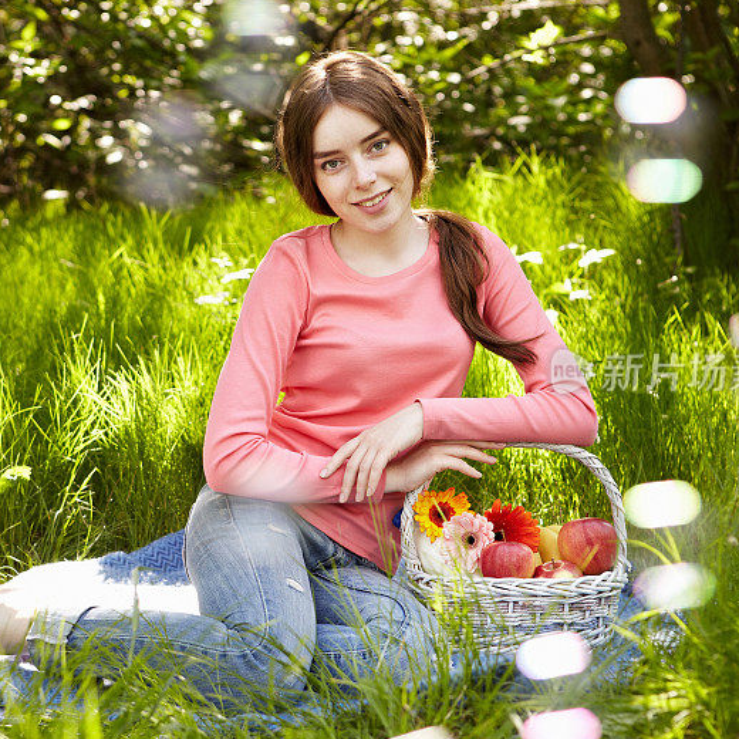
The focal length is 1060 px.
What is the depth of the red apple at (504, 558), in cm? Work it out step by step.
Opposite edges: (478, 562), (538, 562)
True size ≈ 11.3 cm
Size in the image = 538 − 478 = 60 px
Depth = focal length × true size / size in the image = 1060 × 11.3 / 60 = 199.6 cm
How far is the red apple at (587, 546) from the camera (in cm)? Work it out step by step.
Opposite edges: (556, 542), (618, 542)
True size ≈ 11.9 cm
Size in the image = 618 − 556 = 62 px
Depth = focal length × true size / size in the image = 1060 × 11.9 / 62 = 203.5 cm
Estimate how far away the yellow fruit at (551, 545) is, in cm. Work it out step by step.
Opposite edges: (551, 525), (548, 561)
True size ≈ 7.3 cm
Size in the image = √((551 − 548)² + (561 − 525)²) = 36 px
Depth = focal length × true size / size in the image = 1060 × 7.3 / 36 = 214.9 cm
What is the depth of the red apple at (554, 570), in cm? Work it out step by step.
Opposite edges: (535, 571), (580, 571)
True size ≈ 8.5 cm
Size in the image = 580 − 535 = 45 px
Depth = focal length × true size / size in the image = 1060 × 8.5 / 45 = 200.2 cm
